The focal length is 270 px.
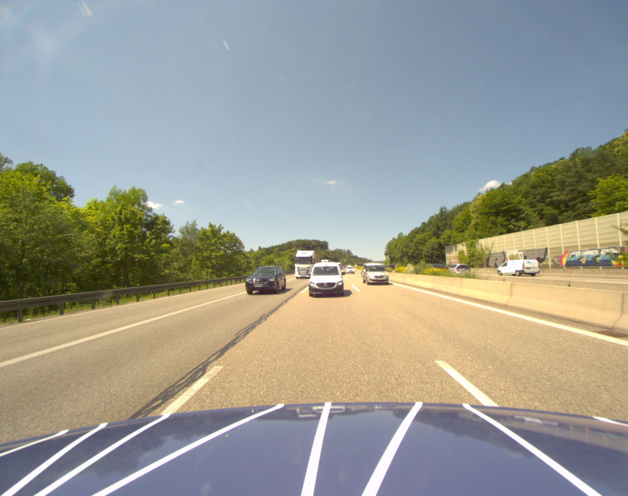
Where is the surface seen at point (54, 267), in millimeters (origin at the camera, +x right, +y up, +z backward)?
(-16365, -1339, -17877)

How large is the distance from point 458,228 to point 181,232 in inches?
2078

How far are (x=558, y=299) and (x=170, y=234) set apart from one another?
108ft

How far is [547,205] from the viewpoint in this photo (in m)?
54.6

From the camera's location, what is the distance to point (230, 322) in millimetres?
8491

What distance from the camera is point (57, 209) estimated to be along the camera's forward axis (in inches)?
707

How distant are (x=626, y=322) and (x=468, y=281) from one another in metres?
8.16

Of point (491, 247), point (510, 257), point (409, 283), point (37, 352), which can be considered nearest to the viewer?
point (37, 352)

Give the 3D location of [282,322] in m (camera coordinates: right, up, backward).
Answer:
(-0.95, -2.28, -8.07)

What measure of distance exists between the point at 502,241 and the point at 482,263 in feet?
22.3

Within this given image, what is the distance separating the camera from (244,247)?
158 ft

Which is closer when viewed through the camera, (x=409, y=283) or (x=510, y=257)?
(x=409, y=283)

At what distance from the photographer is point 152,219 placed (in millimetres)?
28955

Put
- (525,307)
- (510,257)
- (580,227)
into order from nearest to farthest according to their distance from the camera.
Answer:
(525,307) < (580,227) < (510,257)

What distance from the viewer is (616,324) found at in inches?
209

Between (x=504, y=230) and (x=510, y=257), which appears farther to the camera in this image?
(x=504, y=230)

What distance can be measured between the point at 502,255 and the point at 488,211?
1055 centimetres

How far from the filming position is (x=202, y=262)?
121 ft

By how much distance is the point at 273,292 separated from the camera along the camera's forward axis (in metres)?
17.8

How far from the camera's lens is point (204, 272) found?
42379mm

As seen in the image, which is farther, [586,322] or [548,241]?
[548,241]

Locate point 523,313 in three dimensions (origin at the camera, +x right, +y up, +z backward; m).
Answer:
(6.52, -2.03, -7.85)

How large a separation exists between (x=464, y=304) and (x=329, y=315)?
5746 mm
